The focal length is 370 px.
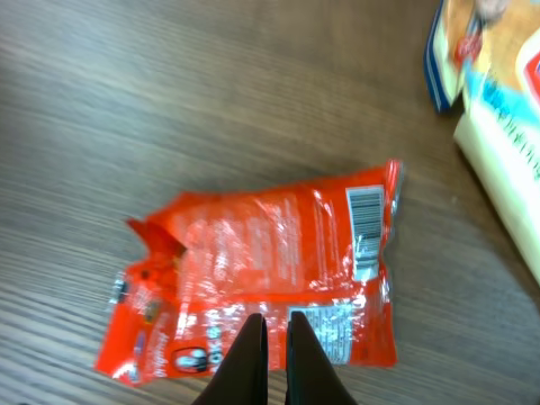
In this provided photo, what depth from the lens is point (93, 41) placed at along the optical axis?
0.20 meters

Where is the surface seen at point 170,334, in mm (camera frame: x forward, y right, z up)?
(168, -45, -61)

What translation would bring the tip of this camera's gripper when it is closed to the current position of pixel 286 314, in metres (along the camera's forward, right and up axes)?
(0.073, 0.006, -0.018)

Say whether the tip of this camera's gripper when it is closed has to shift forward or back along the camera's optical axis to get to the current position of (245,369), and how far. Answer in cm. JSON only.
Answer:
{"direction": "back", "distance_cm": 2.9}

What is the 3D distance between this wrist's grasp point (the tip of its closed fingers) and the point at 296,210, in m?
0.08

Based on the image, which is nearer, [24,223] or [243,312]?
[243,312]

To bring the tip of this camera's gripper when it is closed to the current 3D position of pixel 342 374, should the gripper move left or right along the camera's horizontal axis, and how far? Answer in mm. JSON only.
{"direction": "right", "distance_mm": 41}

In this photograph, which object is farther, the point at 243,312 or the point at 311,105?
the point at 311,105

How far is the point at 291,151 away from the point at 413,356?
0.14m

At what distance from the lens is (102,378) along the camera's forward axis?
212mm

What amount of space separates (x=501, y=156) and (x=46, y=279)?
0.822 feet

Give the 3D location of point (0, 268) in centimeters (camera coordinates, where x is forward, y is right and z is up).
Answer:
(20.9, -15.3, -3.7)

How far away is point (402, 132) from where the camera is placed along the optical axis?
0.20 m

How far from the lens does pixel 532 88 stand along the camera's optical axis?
0.526 ft

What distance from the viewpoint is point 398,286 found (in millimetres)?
206

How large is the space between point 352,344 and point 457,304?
7.6 centimetres

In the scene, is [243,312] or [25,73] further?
[25,73]

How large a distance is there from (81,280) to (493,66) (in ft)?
0.77

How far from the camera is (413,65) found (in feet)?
0.65

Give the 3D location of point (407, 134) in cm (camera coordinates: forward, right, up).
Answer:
(20.1, 7.7, 3.8)

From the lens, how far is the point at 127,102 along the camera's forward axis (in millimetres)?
203

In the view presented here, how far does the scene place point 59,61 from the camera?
7.97 inches

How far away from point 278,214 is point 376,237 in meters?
0.05

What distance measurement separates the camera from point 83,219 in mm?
207
